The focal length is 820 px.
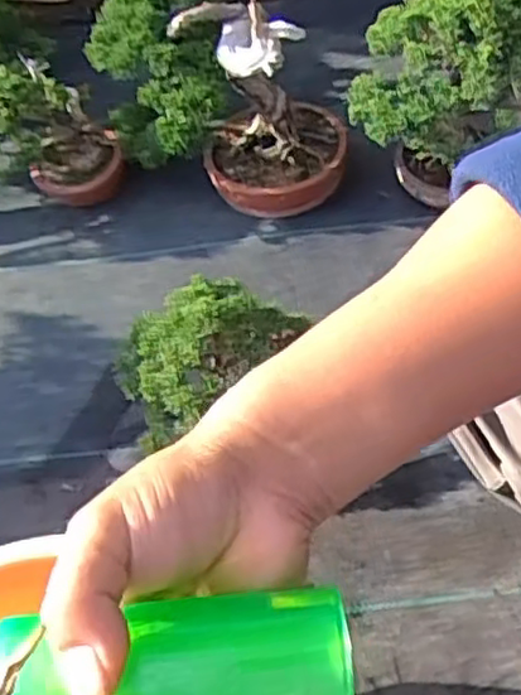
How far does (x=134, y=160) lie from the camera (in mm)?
1029

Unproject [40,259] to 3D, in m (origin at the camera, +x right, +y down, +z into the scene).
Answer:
(-0.261, -0.106, 1.003)

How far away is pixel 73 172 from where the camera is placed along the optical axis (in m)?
1.034

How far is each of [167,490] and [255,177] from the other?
0.724m

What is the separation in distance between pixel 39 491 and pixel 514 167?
0.621 m

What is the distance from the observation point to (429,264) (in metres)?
0.355

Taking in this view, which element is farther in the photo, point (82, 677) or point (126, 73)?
point (126, 73)

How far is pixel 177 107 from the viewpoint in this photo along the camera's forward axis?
90.2 cm

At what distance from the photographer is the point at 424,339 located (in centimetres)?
33.0

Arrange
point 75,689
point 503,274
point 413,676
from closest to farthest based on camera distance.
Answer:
point 75,689 < point 503,274 < point 413,676

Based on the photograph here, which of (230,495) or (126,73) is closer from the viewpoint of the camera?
(230,495)

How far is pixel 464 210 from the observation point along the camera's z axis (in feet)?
1.190

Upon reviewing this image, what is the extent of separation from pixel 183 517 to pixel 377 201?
0.750m

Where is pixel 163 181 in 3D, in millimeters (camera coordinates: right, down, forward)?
(-119, -206, 1025)

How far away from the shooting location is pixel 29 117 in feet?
3.237

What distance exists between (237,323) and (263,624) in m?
0.425

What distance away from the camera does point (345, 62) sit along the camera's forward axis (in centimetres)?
116.4

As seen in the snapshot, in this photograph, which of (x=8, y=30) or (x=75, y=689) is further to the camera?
(x=8, y=30)

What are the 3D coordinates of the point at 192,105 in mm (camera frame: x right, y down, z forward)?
(-73, -263, 894)

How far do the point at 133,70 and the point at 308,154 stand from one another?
8.65 inches

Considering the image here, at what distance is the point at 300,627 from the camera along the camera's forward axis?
0.302 metres

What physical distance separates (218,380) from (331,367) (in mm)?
393

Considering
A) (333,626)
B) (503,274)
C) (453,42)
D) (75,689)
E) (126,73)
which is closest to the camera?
(75,689)
